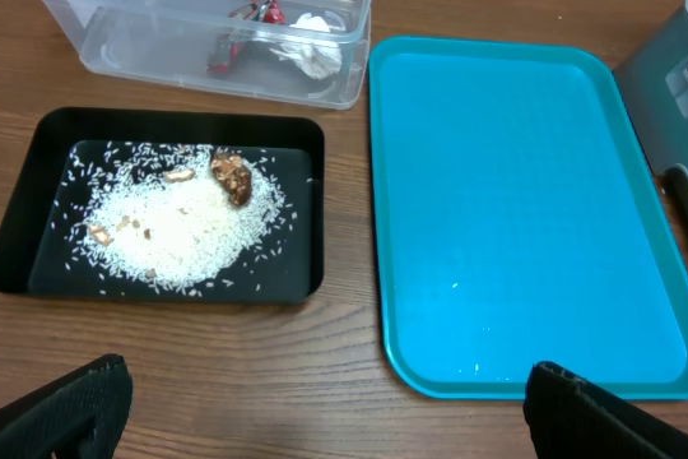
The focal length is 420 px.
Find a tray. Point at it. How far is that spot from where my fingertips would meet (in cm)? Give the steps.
Where the fingertips would meet: pixel (326, 377), depth ≈ 9.5 cm
Tray: pixel (534, 274), depth ≈ 40.0 cm
Forward = object depth - fingertip depth = 40.0 - 9.5 = 30.5 cm
Right of the fingertips ≈ 19.9 cm
Down from the fingertips ≈ 0.9 cm
Distance = √(forward² + right² + down²) = √(30.5² + 19.9² + 0.9²) = 36.4 cm
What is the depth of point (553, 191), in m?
0.442
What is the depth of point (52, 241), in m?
0.374
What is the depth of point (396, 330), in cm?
36.6
